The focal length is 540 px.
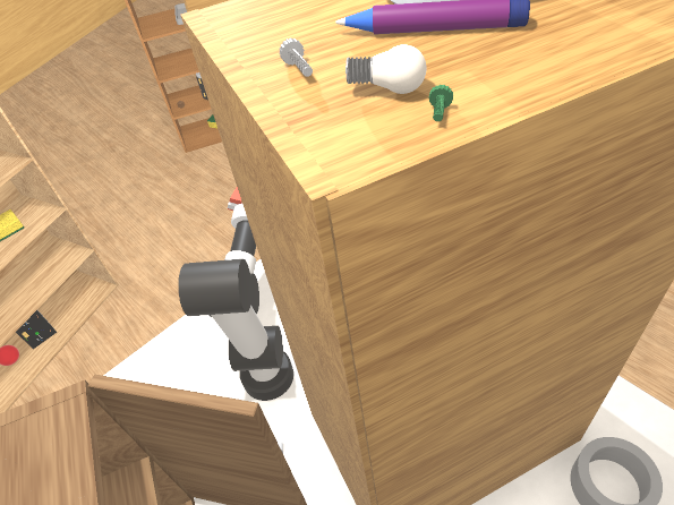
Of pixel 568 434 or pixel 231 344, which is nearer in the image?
pixel 568 434

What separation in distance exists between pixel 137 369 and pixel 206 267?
1.379 ft

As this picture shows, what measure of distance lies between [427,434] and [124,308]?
1.61 m

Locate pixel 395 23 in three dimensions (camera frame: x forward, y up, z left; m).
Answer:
(0.322, 0.137, -0.035)

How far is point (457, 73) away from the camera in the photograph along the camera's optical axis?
29.5 cm

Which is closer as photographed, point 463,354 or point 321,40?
point 321,40

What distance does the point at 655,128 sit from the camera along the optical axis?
319 mm

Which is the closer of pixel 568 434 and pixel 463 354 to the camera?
pixel 463 354

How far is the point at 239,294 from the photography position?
634mm

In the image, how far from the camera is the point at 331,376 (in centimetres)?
43.0

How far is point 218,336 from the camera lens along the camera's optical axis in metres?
0.99

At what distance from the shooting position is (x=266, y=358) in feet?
2.68

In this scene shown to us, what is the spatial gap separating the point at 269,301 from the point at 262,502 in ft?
1.29

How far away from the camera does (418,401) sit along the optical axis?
0.43 metres

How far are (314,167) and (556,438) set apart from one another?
2.069 ft

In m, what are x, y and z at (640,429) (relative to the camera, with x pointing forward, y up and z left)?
(0.795, -0.264, -0.453)

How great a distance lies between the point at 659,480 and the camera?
70.2cm

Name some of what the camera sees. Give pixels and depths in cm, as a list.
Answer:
- bulb (389, 69): 27.2 cm
- bolt (295, 54): 30.8 cm
- marker (442, 16): 31.6 cm
